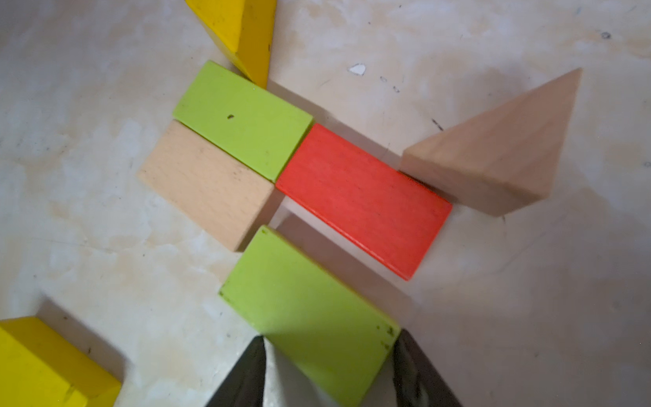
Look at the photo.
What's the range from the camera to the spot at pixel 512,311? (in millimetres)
about 94mm
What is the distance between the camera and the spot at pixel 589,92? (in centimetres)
about 10.5cm
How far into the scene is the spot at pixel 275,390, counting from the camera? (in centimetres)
about 10.1cm
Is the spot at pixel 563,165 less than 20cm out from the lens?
yes
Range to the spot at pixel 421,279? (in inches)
about 4.0in
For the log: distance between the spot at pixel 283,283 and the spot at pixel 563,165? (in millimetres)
about 113mm
